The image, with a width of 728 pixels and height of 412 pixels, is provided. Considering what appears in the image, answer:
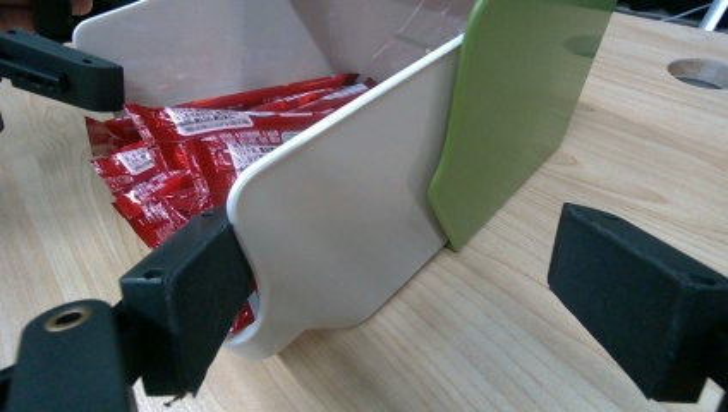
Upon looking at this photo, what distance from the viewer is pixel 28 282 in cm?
20.3

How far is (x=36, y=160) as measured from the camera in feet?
0.920

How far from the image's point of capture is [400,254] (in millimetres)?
157

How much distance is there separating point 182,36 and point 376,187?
0.137 metres

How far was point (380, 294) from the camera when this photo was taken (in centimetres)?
16.5

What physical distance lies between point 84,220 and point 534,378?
26.5 centimetres

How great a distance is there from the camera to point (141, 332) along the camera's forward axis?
0.202 ft

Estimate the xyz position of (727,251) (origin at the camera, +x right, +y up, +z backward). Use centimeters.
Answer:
(18.1, -2.3, -18.5)

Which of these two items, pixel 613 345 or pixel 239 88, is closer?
pixel 613 345

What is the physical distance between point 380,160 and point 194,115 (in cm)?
11.2

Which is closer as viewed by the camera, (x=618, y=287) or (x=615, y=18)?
(x=618, y=287)

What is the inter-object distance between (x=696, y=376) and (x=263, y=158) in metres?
0.089

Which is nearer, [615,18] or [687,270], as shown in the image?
[687,270]

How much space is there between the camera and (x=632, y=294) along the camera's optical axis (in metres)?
0.072

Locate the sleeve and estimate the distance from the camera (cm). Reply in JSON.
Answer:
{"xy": [515, 103], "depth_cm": 15.1}

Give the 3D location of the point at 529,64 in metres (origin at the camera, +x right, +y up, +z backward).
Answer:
(0.063, 0.054, -0.141)

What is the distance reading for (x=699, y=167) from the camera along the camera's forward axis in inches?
8.87

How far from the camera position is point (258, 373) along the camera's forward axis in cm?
16.1
